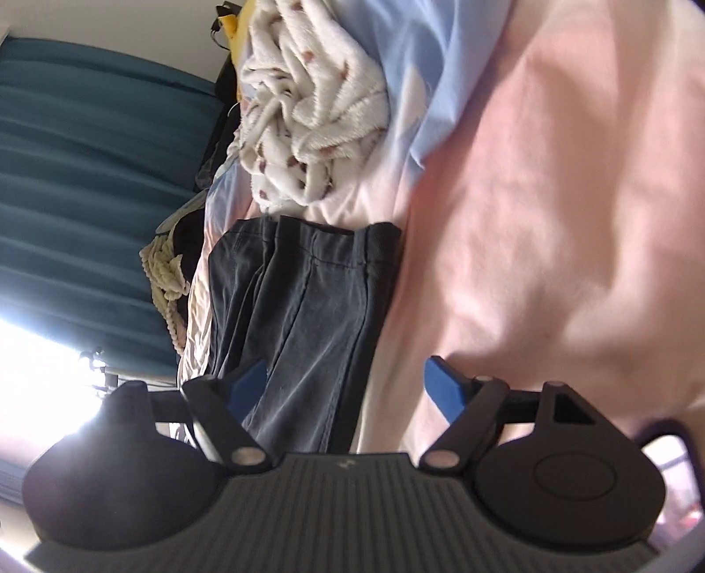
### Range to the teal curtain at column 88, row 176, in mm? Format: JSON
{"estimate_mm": 1280}

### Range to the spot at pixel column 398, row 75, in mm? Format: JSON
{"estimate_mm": 217}

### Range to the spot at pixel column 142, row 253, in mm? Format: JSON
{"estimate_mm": 1365}

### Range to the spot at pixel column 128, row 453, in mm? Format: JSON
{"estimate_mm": 50}

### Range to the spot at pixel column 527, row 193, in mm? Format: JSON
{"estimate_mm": 136}

